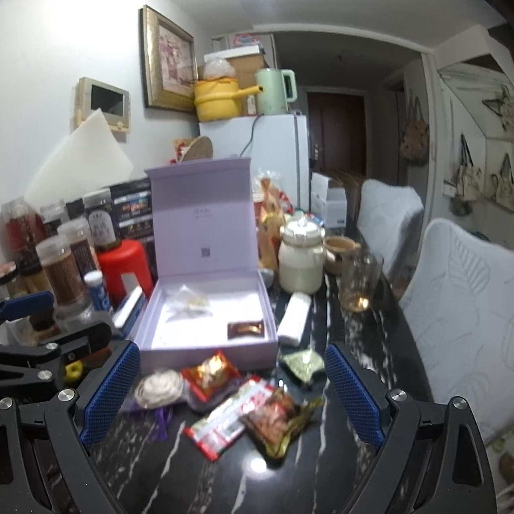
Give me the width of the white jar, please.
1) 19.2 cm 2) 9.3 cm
2
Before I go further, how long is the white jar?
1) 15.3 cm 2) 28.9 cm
1
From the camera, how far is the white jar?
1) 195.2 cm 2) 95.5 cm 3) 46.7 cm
3
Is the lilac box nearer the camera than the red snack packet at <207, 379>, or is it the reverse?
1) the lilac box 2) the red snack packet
2
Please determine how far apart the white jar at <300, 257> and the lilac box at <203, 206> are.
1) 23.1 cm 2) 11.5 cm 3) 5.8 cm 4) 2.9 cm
1
